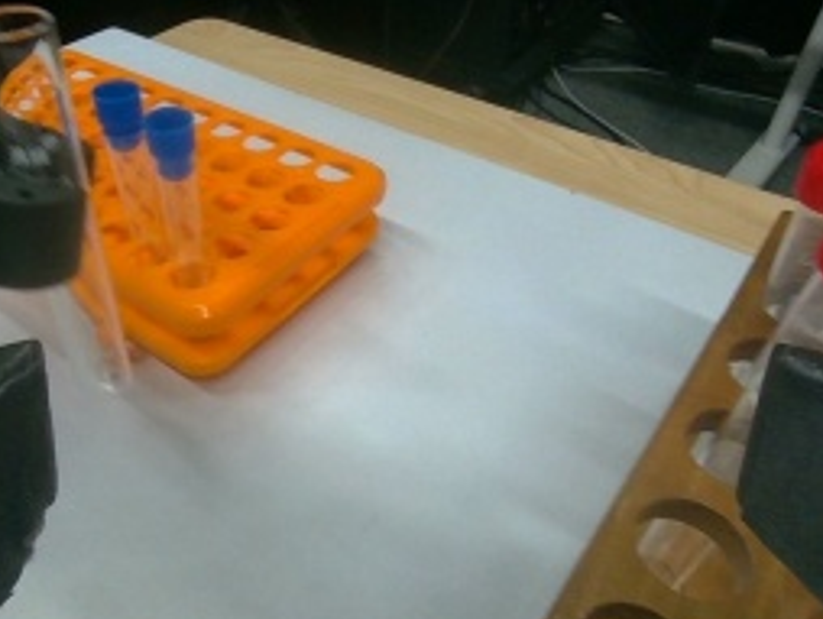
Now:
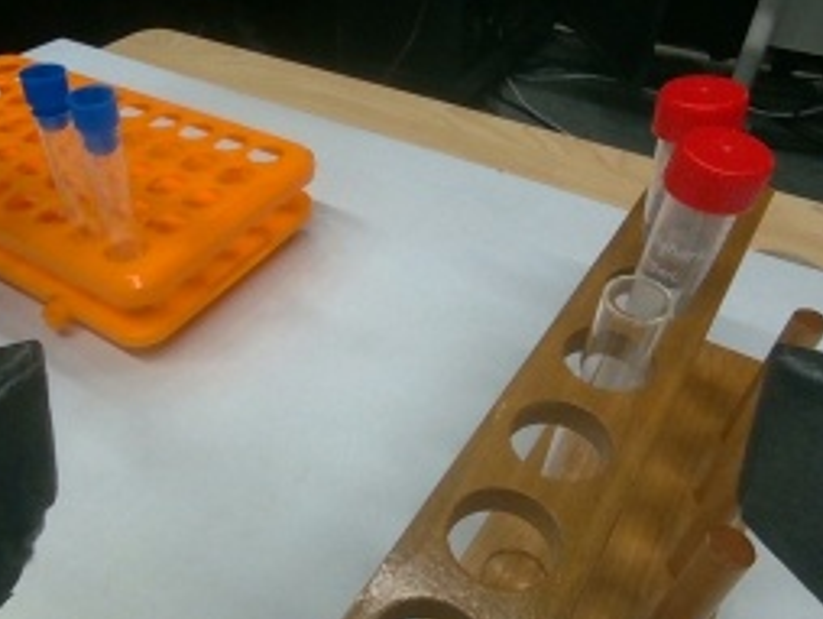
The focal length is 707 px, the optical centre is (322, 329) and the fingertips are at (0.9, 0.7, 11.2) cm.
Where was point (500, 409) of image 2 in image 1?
[622, 506]
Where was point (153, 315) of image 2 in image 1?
[217, 342]
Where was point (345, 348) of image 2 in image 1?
[414, 383]
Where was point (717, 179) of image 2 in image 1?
out of view
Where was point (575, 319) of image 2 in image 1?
[699, 397]
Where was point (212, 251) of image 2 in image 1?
[280, 277]
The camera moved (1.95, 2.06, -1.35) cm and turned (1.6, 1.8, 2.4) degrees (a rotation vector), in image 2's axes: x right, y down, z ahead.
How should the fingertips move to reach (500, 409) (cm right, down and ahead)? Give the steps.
In image 1: (622, 506)
Lens distortion: small
Without the rotation = (622, 506) rotated by (-1.6, -1.8, -2.4) degrees = (606, 512)
Parallax in x = 606 - 500 = 106 px
Pixels from centre = 606 - 322 = 284 px
Depth = (focal length * move right - pixels from centre * move ahead) / parallax = (707 * 1.95 - 284 * (-1.35)) / 106 = (1378.65 - (-383.4)) / 106 = 1762.05 / 106 = 16.6 cm
Right of the camera = (x - centre x) * depth / focal length = (500 - 322) * 16.6 / 707 = 4.2 cm
Down from the camera = (y - centre y) * depth / focal length = (409 - 329) * 16.6 / 707 = 1.9 cm
Offset = (right, down, depth) - fingertips = (4.2, 1.9, 16.6) - (0.9, 0.7, 11.2) = (3.3, 1.2, 5.4) cm
Would closing now pinch that exact spot? no
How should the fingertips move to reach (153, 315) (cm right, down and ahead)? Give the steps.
In image 1: (217, 342)
Lens distortion: small
Without the rotation = (217, 342) rotated by (-1.6, -1.8, -2.4) degrees = (195, 367)
Parallax in y = 367 - 315 = 52 px
Pixels from centre = 367 - 329 = 38 px
Depth = (focal length * move down - pixels from centre * move ahead) / parallax = (707 * 2.06 - 38 * (-1.35)) / 52 = (1456.42 - (-51.3)) / 52 = 1507.72 / 52 = 29.0 cm
Right of the camera = (x - centre x) * depth / focal length = (153 - 322) * 29.0 / 707 = -6.9 cm
Down from the camera = (y - centre y) * depth / focal length = (315 - 329) * 29.0 / 707 = -0.6 cm
Offset = (right, down, depth) - fingertips = (-6.9, -0.6, 29.0) - (0.9, 0.7, 11.2) = (-7.8, -1.3, 17.8) cm
Would closing now pinch that exact spot? no
